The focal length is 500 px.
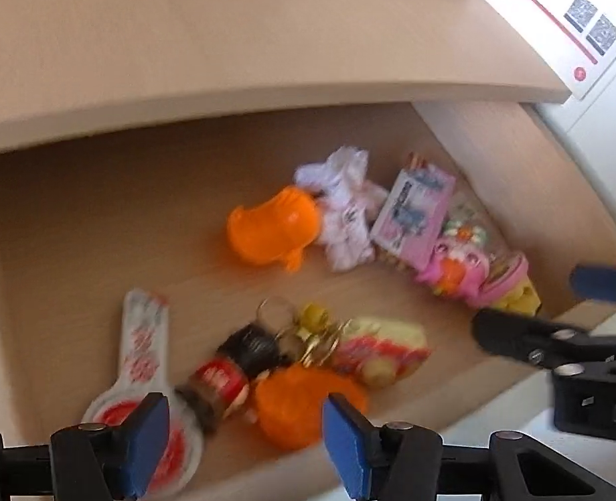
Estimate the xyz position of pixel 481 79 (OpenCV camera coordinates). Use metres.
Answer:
(0.113, -0.109, 0.297)

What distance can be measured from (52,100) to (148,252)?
12.9cm

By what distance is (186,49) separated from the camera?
0.705ft

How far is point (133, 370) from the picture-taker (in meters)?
0.239

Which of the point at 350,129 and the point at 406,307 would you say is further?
the point at 350,129

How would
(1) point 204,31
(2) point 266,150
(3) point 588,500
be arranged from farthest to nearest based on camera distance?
1. (2) point 266,150
2. (1) point 204,31
3. (3) point 588,500

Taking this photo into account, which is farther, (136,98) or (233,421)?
(233,421)

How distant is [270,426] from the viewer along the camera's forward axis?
243 mm

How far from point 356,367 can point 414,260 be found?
8.9 centimetres

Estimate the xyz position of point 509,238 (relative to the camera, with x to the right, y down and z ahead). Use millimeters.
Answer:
(172, -11, 405)

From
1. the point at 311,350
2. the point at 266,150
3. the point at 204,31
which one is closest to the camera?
the point at 204,31

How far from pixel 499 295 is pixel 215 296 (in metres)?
0.184

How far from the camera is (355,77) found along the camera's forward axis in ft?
0.802

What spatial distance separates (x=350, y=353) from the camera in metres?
0.269

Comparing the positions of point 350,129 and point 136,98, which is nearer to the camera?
point 136,98

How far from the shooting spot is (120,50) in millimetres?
201

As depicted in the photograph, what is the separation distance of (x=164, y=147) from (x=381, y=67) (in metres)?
0.159

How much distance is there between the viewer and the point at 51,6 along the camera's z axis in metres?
0.206

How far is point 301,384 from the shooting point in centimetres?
25.1

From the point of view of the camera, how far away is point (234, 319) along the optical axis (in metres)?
0.282

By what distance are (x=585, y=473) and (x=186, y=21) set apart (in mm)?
244

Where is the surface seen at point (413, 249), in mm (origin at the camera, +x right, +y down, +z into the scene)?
(70, -1, 330)

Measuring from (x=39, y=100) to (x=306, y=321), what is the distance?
0.612 feet
